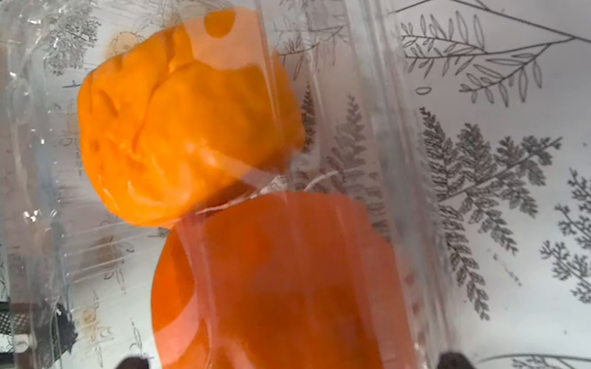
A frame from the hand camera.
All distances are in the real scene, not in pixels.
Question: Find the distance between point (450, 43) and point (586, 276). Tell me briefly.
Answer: Somewhere around 7.2 cm.

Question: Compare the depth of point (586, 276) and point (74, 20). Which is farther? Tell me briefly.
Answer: I think point (74, 20).

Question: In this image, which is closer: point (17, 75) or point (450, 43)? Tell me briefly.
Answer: I'd say point (450, 43).

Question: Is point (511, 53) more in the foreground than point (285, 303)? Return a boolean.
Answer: false

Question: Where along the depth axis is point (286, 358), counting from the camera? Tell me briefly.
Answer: Around 12.3 cm.

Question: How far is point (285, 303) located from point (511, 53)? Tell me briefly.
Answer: I get 9.4 cm.

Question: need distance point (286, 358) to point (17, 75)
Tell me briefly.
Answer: It's about 22.4 cm.

